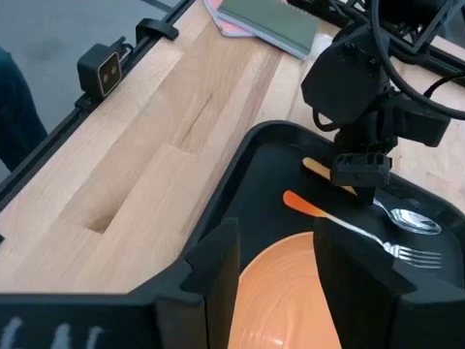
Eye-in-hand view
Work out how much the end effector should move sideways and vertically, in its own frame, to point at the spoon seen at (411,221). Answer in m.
Move the gripper 0.21 meters to the right and 0.15 meters down.
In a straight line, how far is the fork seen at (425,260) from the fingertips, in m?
Close to 0.36 meters.
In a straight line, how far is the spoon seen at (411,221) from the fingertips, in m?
Close to 0.37 meters.
